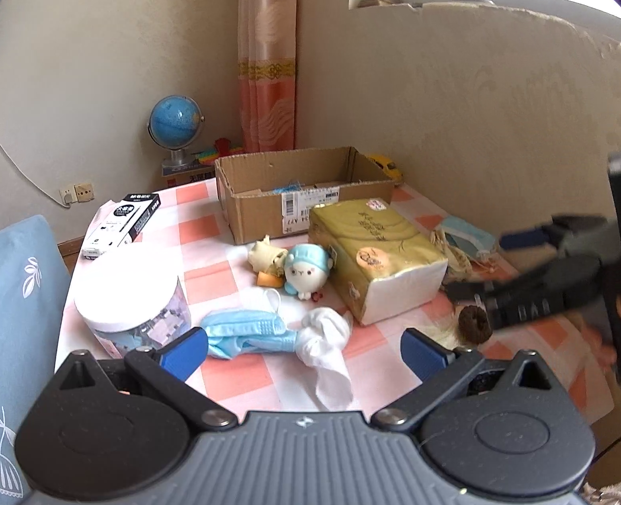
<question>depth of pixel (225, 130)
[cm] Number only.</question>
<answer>121.2</answer>
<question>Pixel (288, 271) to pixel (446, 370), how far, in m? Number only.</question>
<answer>0.223</answer>
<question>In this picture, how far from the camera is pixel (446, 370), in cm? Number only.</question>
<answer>7.8</answer>
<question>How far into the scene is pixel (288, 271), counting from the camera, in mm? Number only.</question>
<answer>291</answer>
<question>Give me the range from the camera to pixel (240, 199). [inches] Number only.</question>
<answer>12.7</answer>
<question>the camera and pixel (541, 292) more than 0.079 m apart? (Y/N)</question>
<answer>Y.</answer>
